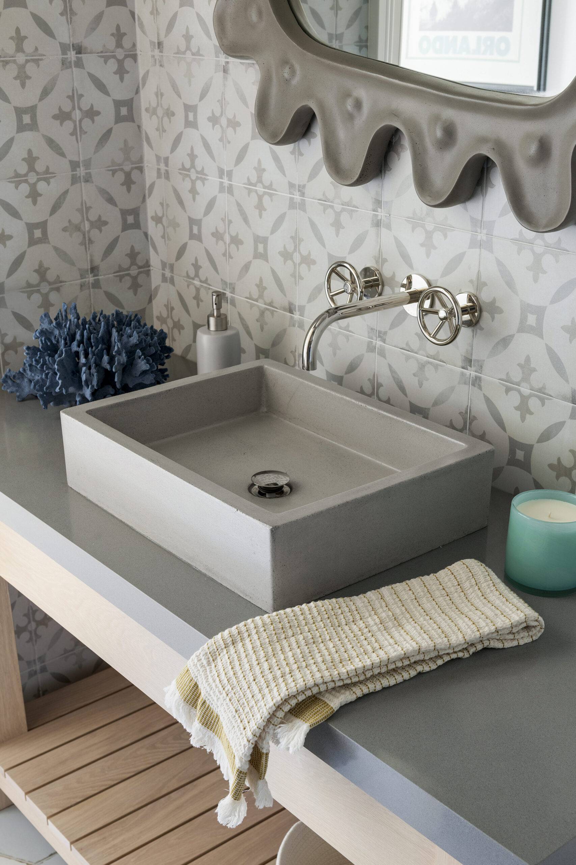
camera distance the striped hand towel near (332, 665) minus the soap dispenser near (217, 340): -0.8 meters
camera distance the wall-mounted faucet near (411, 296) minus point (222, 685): 0.5 meters
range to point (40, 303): 2.8 meters
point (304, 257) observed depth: 2.5 meters
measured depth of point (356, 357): 2.5 meters
